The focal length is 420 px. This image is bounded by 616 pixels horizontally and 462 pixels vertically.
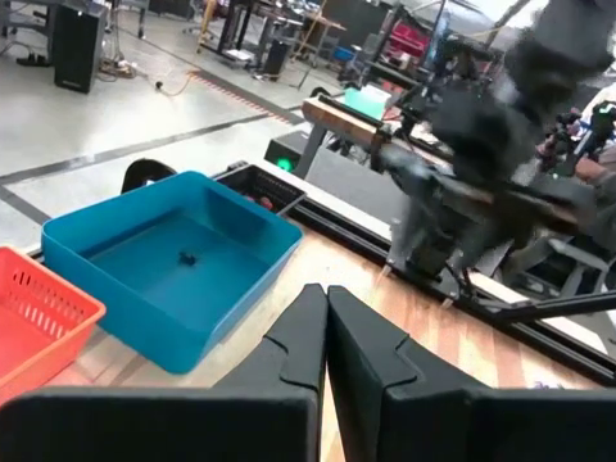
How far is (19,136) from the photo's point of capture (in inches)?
89.89

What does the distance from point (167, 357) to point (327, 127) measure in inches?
57.72

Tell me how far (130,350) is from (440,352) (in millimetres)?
388

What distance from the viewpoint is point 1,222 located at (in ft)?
5.44

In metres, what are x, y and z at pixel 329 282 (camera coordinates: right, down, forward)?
(0.029, 0.073, 0.590)

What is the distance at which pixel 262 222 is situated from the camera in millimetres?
552

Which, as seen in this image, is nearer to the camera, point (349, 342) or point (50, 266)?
point (349, 342)

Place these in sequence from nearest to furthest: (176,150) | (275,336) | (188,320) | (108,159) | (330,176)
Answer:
(275,336), (188,320), (330,176), (108,159), (176,150)

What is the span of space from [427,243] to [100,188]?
78.12 inches

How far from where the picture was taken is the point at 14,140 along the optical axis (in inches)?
87.46

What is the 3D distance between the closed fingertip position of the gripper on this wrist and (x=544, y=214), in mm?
288

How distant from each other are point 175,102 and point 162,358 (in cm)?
375.5

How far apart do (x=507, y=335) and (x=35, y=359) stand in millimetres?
635

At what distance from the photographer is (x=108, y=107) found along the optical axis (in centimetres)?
309.0

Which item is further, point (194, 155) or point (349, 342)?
point (194, 155)

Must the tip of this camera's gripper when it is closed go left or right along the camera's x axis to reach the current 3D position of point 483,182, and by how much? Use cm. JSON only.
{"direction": "right", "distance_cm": 14.3}

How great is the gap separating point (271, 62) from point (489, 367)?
219.87 inches

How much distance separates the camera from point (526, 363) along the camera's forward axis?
0.61m

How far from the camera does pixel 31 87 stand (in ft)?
9.47

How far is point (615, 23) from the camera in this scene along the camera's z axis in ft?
1.04

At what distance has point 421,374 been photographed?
61mm

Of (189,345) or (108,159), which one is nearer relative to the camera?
(189,345)

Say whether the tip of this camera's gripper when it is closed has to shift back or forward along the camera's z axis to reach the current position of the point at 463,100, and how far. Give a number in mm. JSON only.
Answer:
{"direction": "forward", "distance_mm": 227}

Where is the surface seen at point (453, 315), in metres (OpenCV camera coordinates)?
(0.224, 0.130, 0.649)

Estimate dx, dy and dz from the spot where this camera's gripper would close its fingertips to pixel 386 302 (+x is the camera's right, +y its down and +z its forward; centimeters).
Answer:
(10.8, 8.3, 49.7)

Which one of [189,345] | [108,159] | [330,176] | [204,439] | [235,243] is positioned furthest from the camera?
[108,159]

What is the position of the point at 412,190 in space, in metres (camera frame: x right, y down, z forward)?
(0.099, -0.038, 0.399)
